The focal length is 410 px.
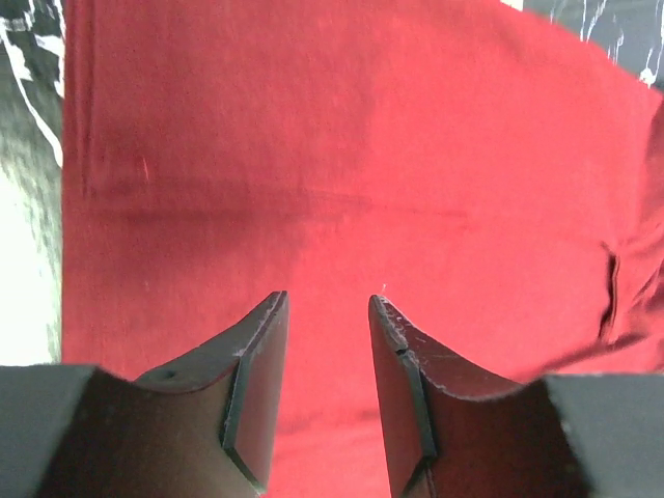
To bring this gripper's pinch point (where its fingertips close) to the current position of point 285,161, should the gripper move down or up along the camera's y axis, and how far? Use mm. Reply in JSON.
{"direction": "up", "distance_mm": 57}

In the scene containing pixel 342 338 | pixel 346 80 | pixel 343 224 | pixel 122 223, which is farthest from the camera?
pixel 342 338

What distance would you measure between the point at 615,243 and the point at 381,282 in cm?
23.0

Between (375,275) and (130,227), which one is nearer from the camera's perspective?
(130,227)

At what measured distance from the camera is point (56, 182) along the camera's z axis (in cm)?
13.2

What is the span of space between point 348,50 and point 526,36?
0.109 meters

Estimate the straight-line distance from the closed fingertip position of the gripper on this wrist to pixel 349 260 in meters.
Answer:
0.054

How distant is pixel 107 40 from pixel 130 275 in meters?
0.080

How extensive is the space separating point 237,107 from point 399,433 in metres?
0.124

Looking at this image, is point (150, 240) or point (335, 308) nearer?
point (150, 240)

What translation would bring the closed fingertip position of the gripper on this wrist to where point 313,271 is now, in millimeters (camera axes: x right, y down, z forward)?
(-7, -11, 43)

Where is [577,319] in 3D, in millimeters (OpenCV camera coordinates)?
(204, 56, 336)

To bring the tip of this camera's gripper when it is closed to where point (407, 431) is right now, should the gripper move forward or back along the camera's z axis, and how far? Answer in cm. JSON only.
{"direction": "back", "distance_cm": 6.9}

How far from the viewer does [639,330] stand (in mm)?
409

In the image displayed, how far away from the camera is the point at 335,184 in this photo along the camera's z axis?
18.3cm

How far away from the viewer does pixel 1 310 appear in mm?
136

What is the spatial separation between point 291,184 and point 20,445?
0.148 meters

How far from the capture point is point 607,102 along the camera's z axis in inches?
10.13

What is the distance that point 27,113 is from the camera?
0.401 ft

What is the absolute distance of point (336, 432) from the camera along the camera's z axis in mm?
239

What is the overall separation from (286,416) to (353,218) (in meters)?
0.113

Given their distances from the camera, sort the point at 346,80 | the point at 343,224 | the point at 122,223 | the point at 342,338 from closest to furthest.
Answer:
the point at 122,223
the point at 346,80
the point at 343,224
the point at 342,338

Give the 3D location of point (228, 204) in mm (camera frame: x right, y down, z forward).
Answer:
(-42, -19, 162)

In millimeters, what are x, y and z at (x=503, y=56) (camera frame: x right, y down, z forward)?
(87, -100, 204)

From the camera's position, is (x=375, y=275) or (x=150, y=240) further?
(x=375, y=275)

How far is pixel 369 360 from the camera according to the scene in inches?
9.09

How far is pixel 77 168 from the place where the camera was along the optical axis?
0.132 meters
